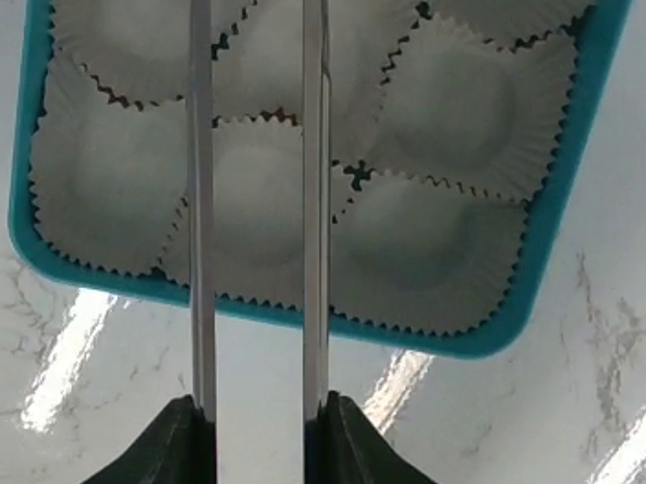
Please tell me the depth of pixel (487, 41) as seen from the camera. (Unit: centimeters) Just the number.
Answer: 26.4
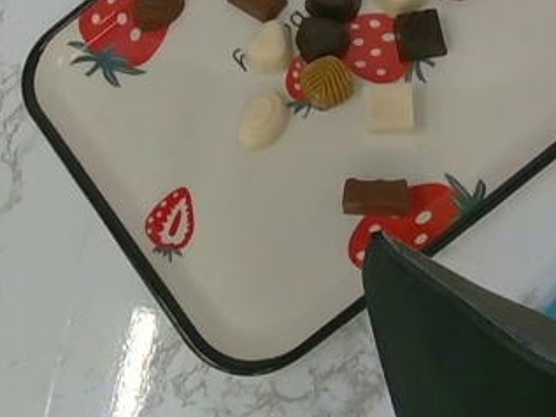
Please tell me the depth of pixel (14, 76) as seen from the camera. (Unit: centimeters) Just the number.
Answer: 45.3
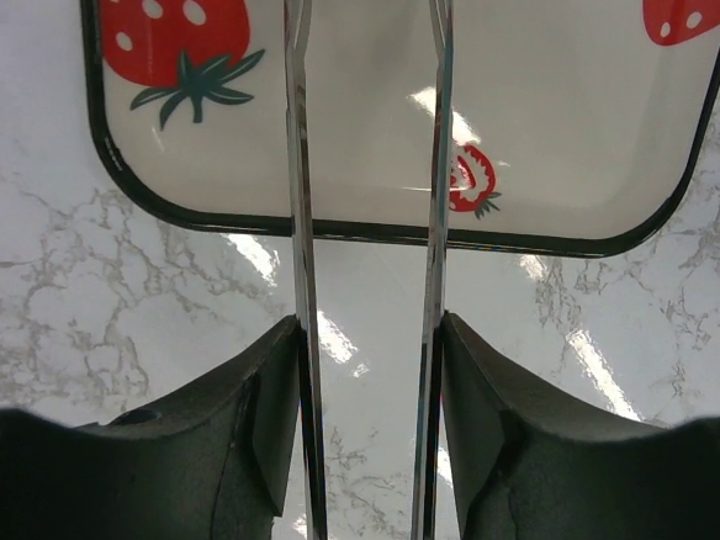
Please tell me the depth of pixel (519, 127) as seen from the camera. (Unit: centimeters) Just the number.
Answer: 22.1
